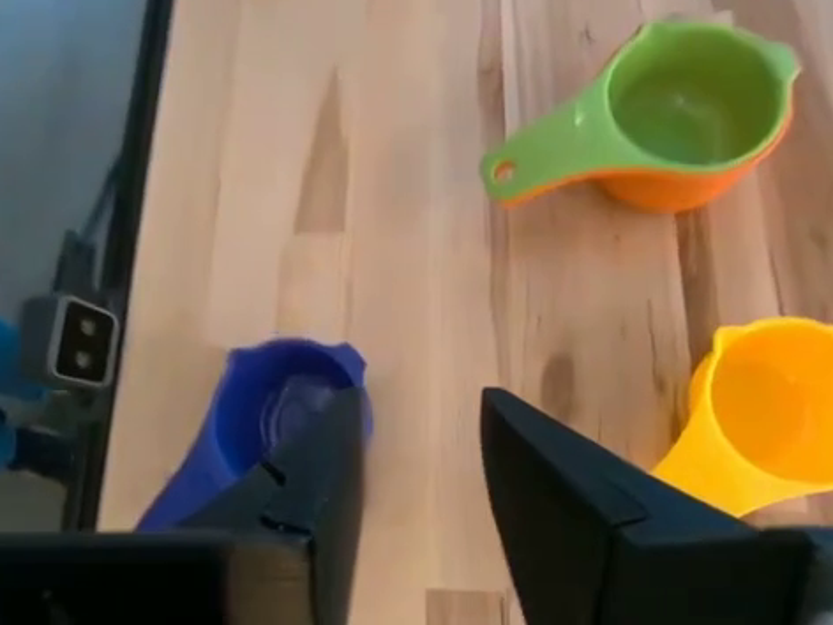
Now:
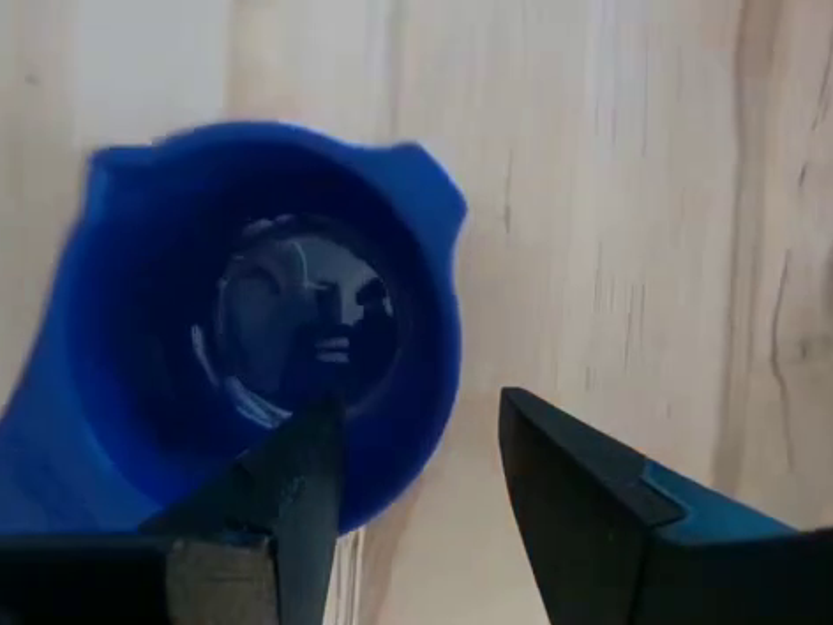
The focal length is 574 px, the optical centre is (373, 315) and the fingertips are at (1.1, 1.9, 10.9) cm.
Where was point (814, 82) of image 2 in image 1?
[523, 309]
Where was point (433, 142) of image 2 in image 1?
[362, 341]
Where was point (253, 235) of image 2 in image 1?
[289, 381]
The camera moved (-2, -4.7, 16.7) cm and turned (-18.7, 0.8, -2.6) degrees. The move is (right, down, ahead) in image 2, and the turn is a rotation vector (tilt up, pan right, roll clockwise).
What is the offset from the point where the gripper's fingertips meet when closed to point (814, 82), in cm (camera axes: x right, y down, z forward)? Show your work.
In image 1: (523, 309)
Lens distortion: small
Corrected for the turn = (523, 309) rotated by (18.7, -0.8, 2.6) degrees = (527, 122)
Shift in x = 527 - 814 = -287 px
Pixels from centre = 527 - 373 = 154 px
Depth = (focal length * move right - pixels from centre * move ahead) / shift = (574 * (-2) - 154 * 16.7) / (-287) = (-1148 - 2571.8) / (-287) = -3719.8 / (-287) = 13.0 cm
Right of the camera: about 10.1 cm
Down from the camera: about -5.4 cm
From the fingertips = (right, down, depth) - fingertips = (10.1, -5.4, 13.0) - (1.1, 1.9, 10.9) = (9.0, -7.3, 2.1) cm
Is that point where the fingertips would close? no
